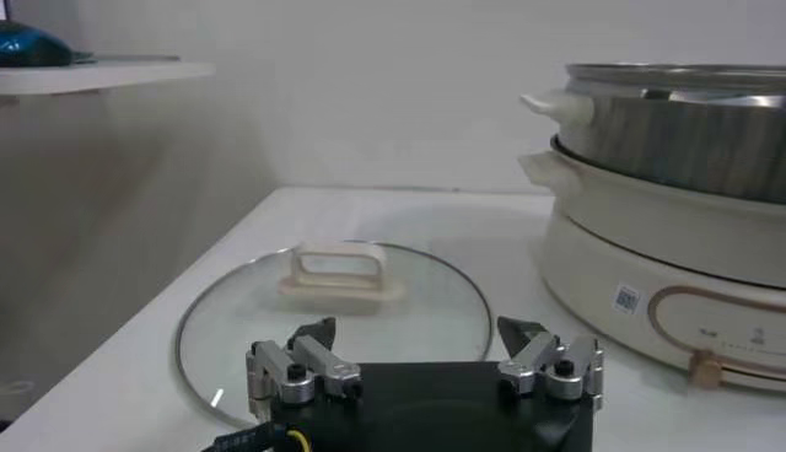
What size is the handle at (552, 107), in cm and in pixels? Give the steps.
Physical size ≈ 5.0 cm
Opposite edges: (528, 107), (593, 107)
Size in pixels = 593 - 528 = 65 px
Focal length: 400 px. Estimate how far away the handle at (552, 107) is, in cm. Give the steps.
Depth = focal length × physical size / size in pixels = 400 × 5.0 / 65 = 30.8 cm
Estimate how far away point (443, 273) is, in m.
0.452
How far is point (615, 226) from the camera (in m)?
0.314
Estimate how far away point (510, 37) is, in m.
0.613
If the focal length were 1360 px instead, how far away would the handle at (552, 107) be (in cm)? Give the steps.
Depth = focal length × physical size / size in pixels = 1360 × 5.0 / 65 = 104.6 cm
